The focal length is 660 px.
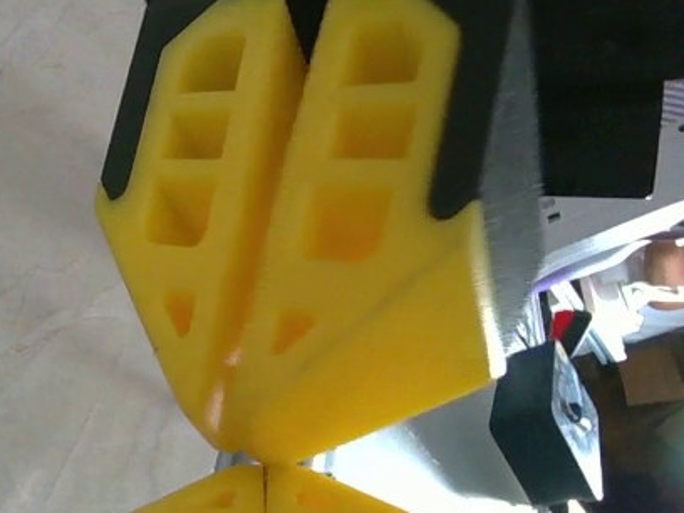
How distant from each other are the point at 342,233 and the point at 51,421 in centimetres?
28.7

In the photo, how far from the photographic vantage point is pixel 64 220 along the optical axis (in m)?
0.370

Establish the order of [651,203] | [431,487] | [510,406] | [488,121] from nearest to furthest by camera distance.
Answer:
[488,121]
[651,203]
[431,487]
[510,406]

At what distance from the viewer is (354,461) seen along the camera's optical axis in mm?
530

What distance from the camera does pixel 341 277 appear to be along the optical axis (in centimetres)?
7.6

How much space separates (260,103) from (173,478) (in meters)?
0.327

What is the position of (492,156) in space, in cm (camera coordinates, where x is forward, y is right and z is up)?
(7.6, 1.6, 1.1)

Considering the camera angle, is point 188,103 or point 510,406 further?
point 510,406

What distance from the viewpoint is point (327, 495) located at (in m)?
0.081

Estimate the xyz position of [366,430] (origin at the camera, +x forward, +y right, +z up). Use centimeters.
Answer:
(8.8, 0.3, -2.3)

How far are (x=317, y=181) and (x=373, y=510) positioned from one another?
0.129 feet

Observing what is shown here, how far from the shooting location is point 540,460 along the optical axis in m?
0.774

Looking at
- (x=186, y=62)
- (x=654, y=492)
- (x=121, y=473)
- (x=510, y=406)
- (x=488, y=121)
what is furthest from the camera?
(x=654, y=492)

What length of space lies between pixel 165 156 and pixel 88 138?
14.01 inches

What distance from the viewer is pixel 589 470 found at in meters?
0.785

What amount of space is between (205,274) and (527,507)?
804 mm

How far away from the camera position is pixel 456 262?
0.240ft

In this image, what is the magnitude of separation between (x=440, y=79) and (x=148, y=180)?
0.136 ft

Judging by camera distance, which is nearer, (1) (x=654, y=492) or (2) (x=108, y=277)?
(2) (x=108, y=277)

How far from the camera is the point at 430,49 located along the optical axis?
8.2 cm

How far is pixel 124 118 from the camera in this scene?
9.7 cm

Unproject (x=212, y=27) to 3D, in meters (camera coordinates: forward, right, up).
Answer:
(0.096, -0.019, 0.034)

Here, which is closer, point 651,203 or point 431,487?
point 651,203
